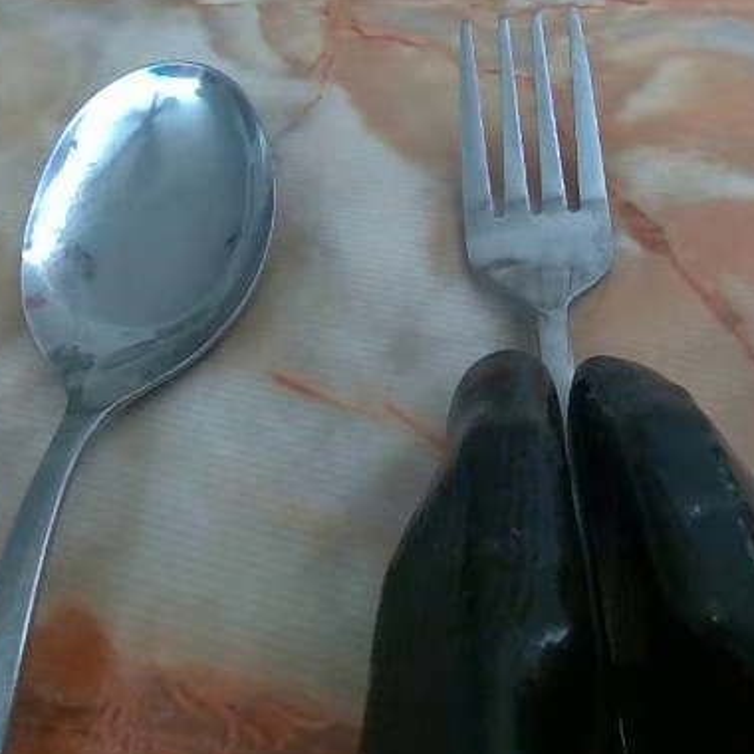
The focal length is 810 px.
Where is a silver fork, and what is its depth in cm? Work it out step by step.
Position in the image: (542, 256)
Edge pixels: (465, 223), (607, 207)
Span in pixels = √((607 − 465)² + (223 − 207)²) = 143 px
Physical span ≈ 2.3 cm
Distance = focal length × physical span ÷ span in pixels = 810 × 2.3 ÷ 143 = 13.0 cm
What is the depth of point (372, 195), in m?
0.139
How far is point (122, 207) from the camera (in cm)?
12.8
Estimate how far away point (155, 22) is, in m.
0.179
